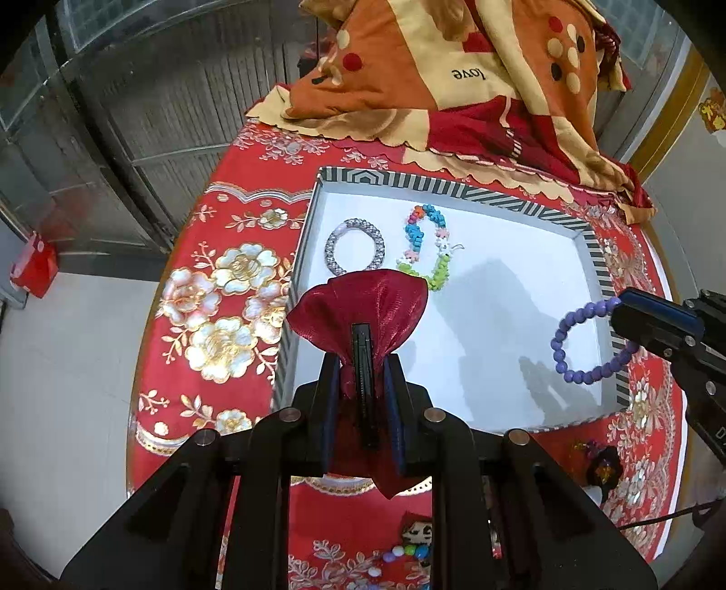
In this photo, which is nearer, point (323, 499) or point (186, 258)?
point (323, 499)

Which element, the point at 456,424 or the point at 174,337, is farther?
the point at 174,337

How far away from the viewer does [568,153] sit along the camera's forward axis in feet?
1.07

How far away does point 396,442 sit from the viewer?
0.08 metres

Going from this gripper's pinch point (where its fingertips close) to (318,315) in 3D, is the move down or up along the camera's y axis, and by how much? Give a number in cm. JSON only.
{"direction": "up", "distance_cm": 2.7}

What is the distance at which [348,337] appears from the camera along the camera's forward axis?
0.12m

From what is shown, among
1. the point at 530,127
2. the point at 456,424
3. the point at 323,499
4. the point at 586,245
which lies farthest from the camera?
the point at 530,127

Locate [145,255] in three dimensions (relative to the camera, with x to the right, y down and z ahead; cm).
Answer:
(-110.0, -21.1, 111.8)

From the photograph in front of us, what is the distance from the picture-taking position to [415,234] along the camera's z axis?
253mm

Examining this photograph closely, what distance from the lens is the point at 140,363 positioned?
0.619 ft

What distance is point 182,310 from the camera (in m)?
0.21

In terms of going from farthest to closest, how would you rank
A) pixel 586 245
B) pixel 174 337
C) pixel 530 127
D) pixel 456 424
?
pixel 530 127
pixel 586 245
pixel 174 337
pixel 456 424

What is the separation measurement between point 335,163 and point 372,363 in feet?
0.91

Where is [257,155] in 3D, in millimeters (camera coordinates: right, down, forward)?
(-131, -180, 308)

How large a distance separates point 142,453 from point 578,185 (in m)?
0.67

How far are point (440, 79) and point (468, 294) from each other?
1.085 ft

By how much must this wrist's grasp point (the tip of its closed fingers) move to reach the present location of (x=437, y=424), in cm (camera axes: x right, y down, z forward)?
(2.3, 0.3, -5.6)

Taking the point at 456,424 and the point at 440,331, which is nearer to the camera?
the point at 456,424

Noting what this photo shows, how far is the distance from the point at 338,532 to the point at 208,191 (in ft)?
1.16

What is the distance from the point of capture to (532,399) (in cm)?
20.5

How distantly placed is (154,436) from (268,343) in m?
0.14

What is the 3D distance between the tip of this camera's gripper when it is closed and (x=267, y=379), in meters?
0.11

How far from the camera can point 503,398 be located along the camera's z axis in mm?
205

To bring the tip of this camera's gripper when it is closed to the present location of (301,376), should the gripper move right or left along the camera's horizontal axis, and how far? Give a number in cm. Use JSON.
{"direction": "left", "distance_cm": 4.4}

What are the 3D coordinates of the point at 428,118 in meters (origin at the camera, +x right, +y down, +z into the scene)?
(0.092, -0.239, 0.311)

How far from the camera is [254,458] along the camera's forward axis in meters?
0.06

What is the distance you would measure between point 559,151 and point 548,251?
226mm
